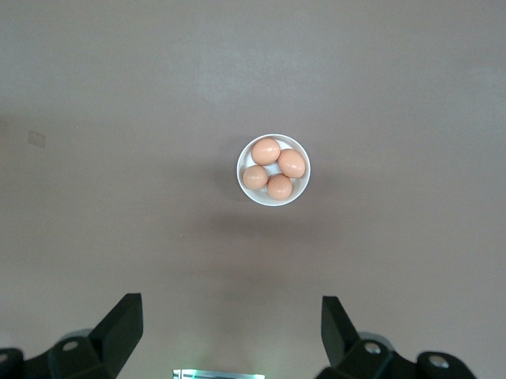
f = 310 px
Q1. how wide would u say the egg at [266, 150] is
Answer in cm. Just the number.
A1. 4.7

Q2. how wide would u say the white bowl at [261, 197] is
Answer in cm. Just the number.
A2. 12.1

